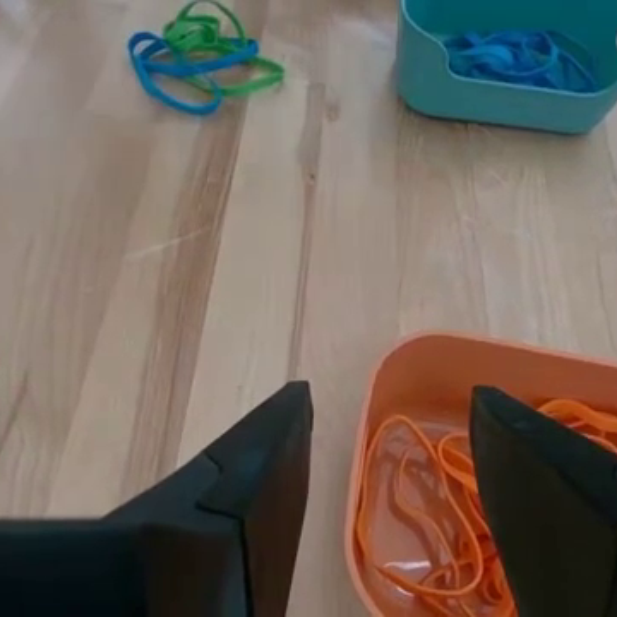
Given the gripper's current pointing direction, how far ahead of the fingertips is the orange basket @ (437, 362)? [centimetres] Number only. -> 9.9
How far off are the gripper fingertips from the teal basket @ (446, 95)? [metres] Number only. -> 0.274
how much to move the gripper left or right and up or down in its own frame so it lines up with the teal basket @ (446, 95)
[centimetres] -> right: 5.1, then up: 6.1
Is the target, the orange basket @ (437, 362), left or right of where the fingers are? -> right
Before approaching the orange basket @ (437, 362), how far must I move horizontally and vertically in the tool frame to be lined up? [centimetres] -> right: 2.6, then down: 3.8
